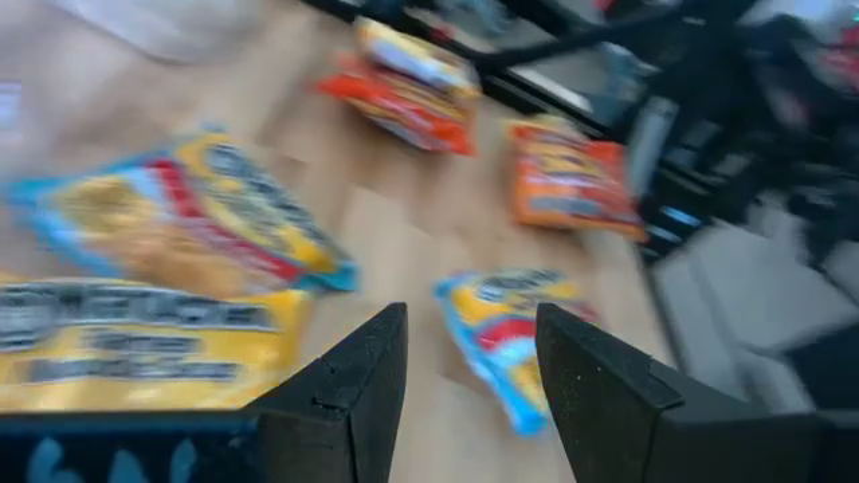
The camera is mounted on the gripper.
Query: In the frame, which way do you look from the yellow Maruchan noodle packet at pixel [117, 344] to find the red-orange packet at pixel [571, 195]: down or up?
Result: Up.
Query: quick one: does the yellow Maruchan noodle packet at pixel [117, 344] move right or left to get to the red-orange packet at pixel [571, 195]?
Result: Right.
Query: With the yellow Maruchan noodle packet at pixel [117, 344] as the destination, does the red-orange packet at pixel [571, 195] travel closer to the camera or farther from the camera?
Result: Closer.
